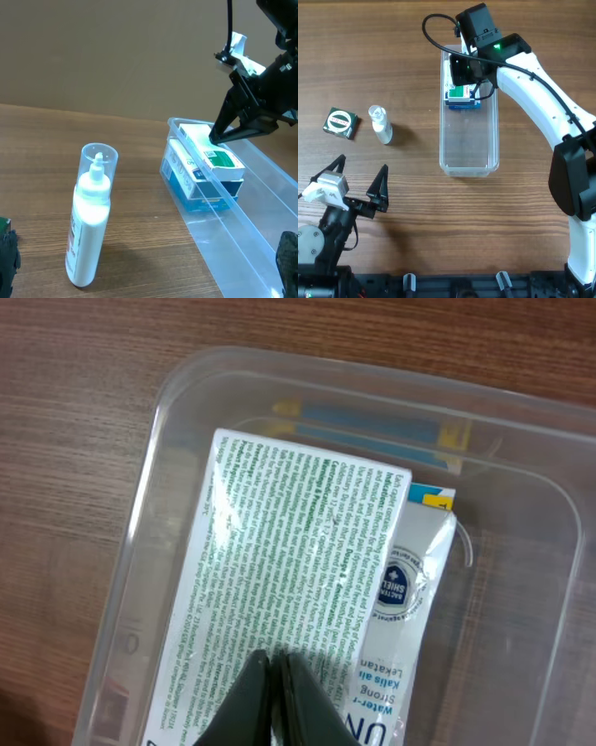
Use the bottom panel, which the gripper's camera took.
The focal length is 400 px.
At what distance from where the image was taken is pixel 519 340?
192mm

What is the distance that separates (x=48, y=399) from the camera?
220mm

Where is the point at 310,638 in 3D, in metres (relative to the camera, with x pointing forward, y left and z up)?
(0.101, -0.003, -0.029)

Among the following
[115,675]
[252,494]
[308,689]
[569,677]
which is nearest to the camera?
[308,689]

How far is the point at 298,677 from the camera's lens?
2.96 inches

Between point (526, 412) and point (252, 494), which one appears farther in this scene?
point (526, 412)

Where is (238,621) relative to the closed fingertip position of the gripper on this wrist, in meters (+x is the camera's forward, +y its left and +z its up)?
(0.007, 0.012, 0.010)

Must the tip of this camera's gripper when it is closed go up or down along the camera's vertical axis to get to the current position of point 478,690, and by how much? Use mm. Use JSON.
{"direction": "down", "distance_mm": 44}

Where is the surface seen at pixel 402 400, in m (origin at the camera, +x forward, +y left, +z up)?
(0.198, -0.051, 0.059)

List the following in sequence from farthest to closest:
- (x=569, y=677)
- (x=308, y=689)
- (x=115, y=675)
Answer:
(x=115, y=675) > (x=569, y=677) > (x=308, y=689)

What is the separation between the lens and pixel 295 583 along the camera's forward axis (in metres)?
0.100

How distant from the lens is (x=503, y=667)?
188mm

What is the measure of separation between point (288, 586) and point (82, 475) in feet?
0.555

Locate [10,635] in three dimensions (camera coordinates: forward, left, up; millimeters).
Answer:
(218, 161, -63)

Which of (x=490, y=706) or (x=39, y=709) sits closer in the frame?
(x=490, y=706)

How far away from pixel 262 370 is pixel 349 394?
0.046 meters

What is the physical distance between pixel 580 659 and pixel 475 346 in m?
0.153

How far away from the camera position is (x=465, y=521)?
0.631ft

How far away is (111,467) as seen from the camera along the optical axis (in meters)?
0.214

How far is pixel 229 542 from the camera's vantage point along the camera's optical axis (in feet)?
0.335

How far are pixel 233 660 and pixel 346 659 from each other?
2.8 centimetres

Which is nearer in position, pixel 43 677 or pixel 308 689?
pixel 308 689

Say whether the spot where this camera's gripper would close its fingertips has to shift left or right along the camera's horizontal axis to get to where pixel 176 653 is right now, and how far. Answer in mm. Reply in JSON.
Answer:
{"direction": "left", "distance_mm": 28}

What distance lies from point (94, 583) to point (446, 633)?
0.598 ft

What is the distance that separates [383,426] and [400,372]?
2.8 centimetres

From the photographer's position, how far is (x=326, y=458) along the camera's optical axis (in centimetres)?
9.8

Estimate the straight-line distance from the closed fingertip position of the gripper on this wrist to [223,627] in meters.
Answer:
0.019
